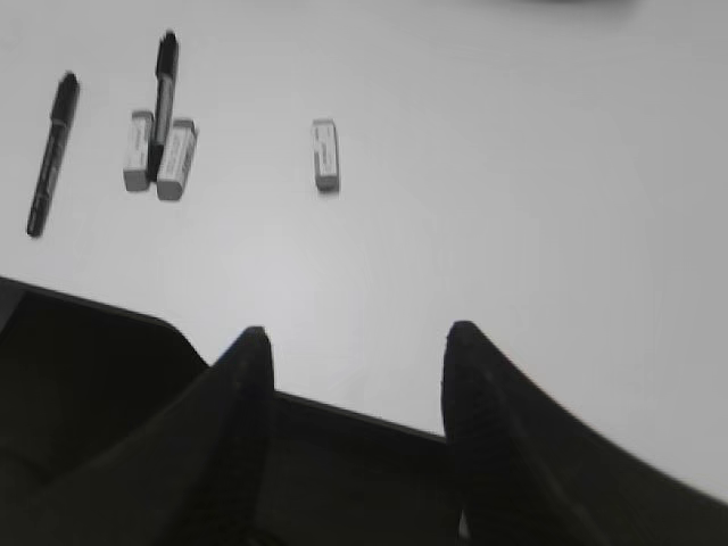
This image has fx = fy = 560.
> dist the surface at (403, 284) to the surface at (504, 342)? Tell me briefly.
Around 0.069 m.
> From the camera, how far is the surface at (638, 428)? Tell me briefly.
The camera is 0.305 m from the surface at (638, 428).
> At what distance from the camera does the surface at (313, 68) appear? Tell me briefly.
About 0.424 m from the camera.
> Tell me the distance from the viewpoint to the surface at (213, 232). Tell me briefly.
The depth is 0.363 m.
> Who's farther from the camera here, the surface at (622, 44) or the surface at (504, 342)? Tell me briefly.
the surface at (622, 44)
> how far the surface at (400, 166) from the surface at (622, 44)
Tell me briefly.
About 0.205 m apart.
